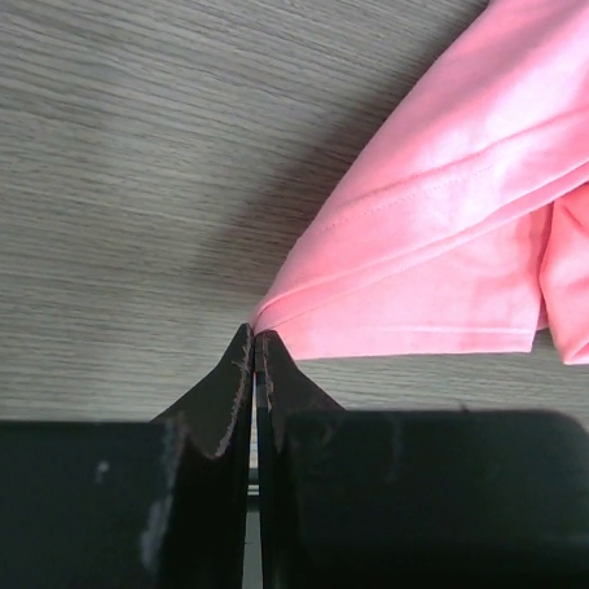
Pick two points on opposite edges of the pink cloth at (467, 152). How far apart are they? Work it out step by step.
Physical size ≈ 14.3 cm
Endpoints: (467, 30), (467, 351)
Apparent size = 351 - 30 = 321 px
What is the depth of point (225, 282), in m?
0.207
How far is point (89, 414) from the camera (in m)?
0.200
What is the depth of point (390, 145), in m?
0.182
